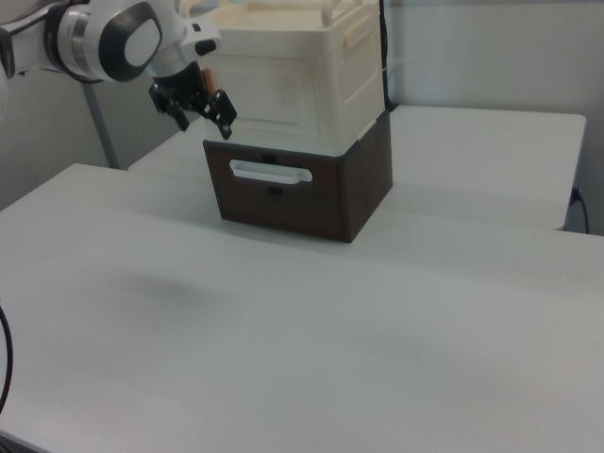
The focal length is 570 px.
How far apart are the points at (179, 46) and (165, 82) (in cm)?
6.9
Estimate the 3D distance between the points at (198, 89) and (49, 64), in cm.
23.0
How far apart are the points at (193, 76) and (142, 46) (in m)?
0.15
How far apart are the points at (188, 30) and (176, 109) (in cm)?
16.0
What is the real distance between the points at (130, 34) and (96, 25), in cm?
4.3
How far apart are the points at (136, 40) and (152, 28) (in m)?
0.03
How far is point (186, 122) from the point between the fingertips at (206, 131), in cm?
4.5
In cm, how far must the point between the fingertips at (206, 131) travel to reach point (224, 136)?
5.0
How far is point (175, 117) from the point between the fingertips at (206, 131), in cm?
6.0
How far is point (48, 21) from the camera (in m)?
0.77
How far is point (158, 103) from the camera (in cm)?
100.9
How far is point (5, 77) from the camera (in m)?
0.61
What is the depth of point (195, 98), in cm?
95.5
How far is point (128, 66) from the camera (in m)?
0.77
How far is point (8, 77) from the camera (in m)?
0.62
